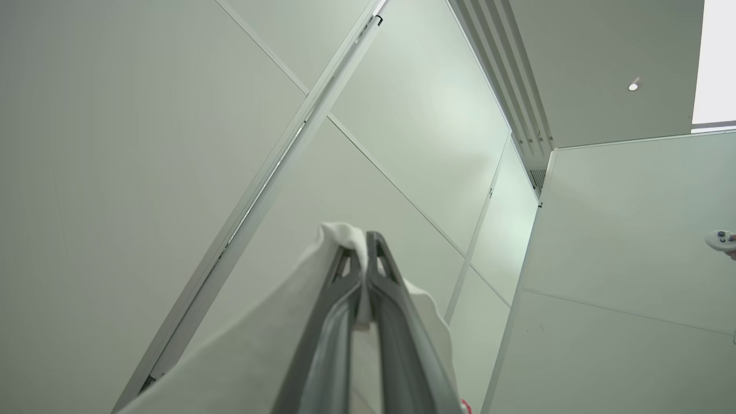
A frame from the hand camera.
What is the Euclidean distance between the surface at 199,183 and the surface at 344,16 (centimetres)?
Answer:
57.2 centimeters.
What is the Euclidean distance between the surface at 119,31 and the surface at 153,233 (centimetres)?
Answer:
37.3 centimeters.
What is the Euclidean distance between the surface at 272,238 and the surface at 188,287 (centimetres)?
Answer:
20.8 centimeters.
